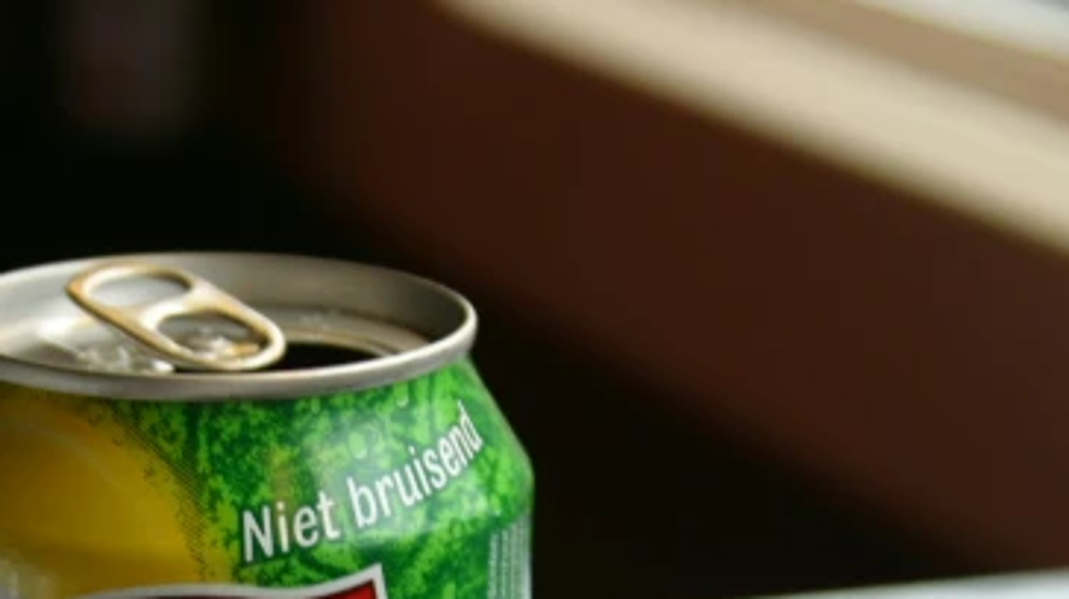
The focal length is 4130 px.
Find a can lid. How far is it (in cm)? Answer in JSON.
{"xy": [207, 324], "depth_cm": 43.7}
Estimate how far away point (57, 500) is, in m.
0.398
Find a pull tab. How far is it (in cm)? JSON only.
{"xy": [183, 306], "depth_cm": 42.5}
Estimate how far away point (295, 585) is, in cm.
39.8
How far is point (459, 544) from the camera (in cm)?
40.7
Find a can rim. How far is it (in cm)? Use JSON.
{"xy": [251, 286], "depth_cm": 43.8}
